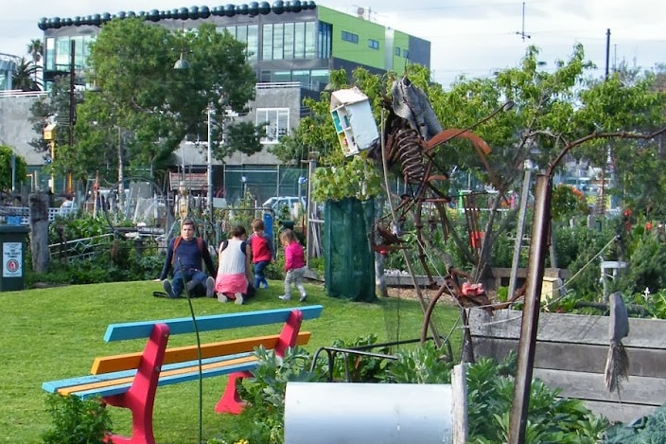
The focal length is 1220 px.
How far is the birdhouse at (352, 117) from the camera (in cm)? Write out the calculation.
Edge pixels: (344, 88), (363, 151)
True size ≈ 37.2 cm
Apparent size = √((363 - 344)² + (151 - 88)²) = 66 px
Depth = focal length · true size / apparent size = 1220 · 37.2 / 66 = 687.6 cm
